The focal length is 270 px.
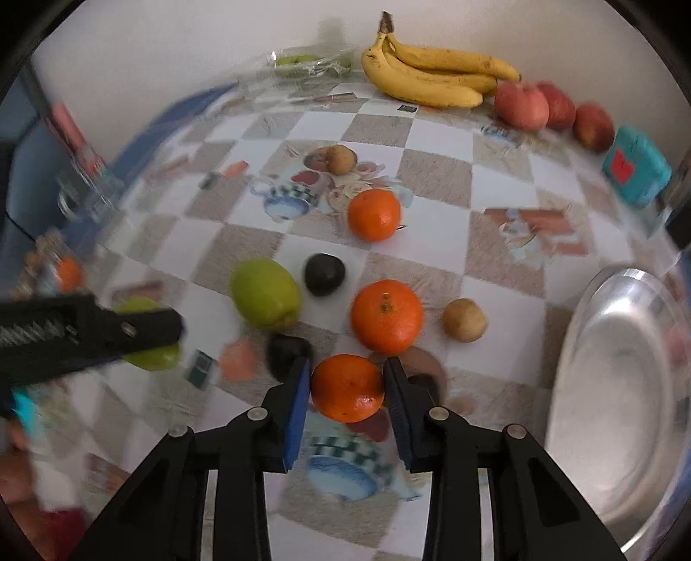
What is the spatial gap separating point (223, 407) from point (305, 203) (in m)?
0.165

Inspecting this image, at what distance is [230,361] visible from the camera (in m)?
0.159

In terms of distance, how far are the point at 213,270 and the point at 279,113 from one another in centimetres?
23.7

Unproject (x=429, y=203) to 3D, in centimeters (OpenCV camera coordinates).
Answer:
(6.6, -7.2, 19.0)

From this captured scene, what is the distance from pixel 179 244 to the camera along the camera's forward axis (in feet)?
0.691

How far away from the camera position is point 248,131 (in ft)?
0.889

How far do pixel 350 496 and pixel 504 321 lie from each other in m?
0.141

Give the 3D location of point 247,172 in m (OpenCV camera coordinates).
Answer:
(-0.099, -0.127, 0.236)

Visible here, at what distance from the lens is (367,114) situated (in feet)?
0.826

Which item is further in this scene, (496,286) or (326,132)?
(326,132)

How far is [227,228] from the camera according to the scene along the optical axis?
0.681 ft

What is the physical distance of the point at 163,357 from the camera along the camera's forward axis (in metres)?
0.112

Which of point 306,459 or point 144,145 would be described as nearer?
point 306,459

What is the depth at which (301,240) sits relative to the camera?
0.192 meters

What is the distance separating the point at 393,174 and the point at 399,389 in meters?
0.184

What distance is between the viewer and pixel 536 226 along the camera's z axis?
170 mm

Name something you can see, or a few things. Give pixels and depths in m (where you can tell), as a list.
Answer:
- metal bowl (622, 388)
- orange (348, 387): 0.105 m
- teal box (634, 171)

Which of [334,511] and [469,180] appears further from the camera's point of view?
[469,180]
